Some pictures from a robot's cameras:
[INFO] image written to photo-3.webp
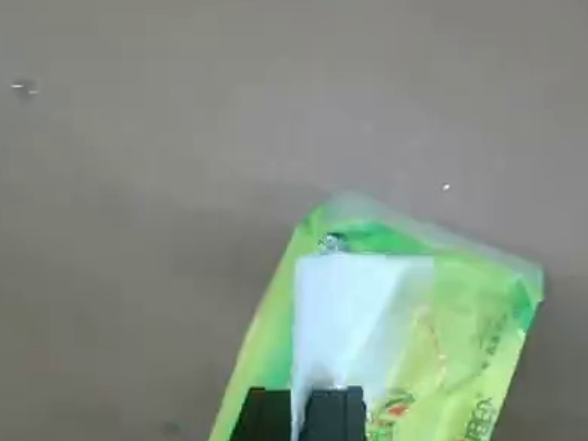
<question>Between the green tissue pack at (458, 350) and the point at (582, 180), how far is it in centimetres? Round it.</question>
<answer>Best guess: 11 centimeters.</answer>
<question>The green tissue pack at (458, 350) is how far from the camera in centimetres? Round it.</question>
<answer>Maybe 20 centimeters.</answer>
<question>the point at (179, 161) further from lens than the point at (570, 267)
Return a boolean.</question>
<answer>true</answer>
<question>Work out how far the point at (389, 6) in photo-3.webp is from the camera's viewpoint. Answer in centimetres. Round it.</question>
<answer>It's about 27 centimeters away.</answer>
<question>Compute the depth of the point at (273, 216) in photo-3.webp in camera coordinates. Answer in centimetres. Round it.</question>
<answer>28 centimeters, roughly.</answer>
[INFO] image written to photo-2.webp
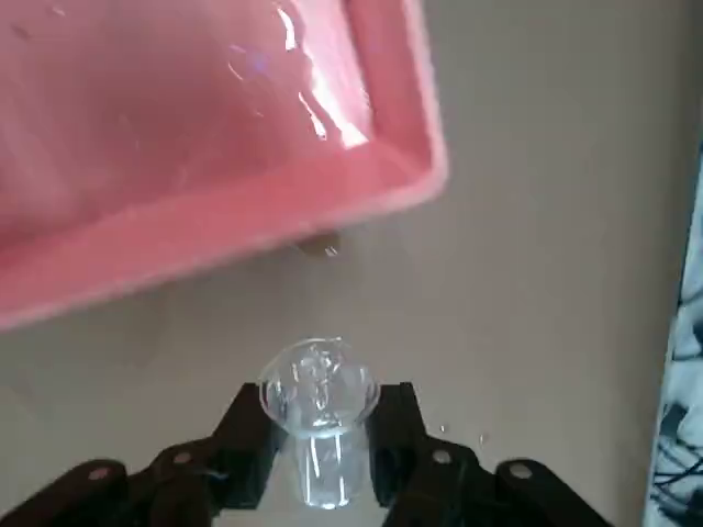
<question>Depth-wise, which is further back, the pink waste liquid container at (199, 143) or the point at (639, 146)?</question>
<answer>The point at (639, 146) is the farther one.</answer>
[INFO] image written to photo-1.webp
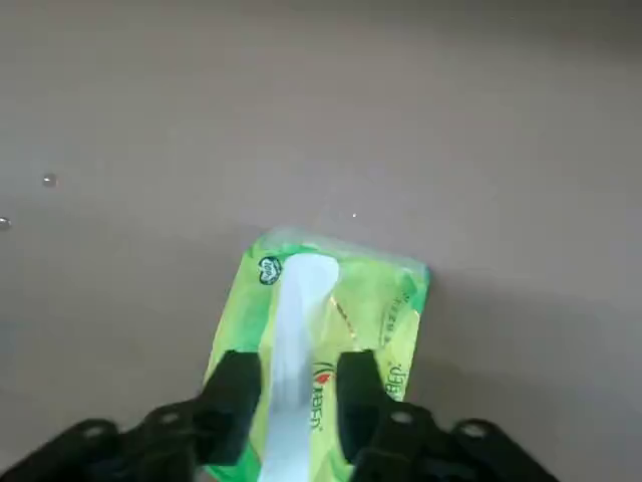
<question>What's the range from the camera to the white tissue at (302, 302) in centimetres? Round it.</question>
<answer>Approximately 18 centimeters.</answer>
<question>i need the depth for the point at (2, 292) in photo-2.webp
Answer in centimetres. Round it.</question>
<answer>Roughly 21 centimeters.</answer>
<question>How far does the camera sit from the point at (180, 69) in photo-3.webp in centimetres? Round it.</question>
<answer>I'd estimate 29 centimeters.</answer>
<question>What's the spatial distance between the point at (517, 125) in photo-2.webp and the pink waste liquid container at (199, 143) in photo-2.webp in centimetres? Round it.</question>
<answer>21 centimeters</answer>
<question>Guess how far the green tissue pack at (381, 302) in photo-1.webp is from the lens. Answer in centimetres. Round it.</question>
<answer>Its depth is about 19 centimeters.</answer>
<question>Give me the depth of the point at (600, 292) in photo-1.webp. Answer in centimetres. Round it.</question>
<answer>Roughly 23 centimeters.</answer>
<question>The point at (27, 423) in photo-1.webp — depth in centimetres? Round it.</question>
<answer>Its depth is about 27 centimeters.</answer>
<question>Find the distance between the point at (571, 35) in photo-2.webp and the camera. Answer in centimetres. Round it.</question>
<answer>Somewhere near 27 centimeters.</answer>
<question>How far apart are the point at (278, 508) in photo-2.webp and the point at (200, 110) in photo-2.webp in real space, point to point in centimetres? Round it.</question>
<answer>Around 37 centimeters, point to point.</answer>
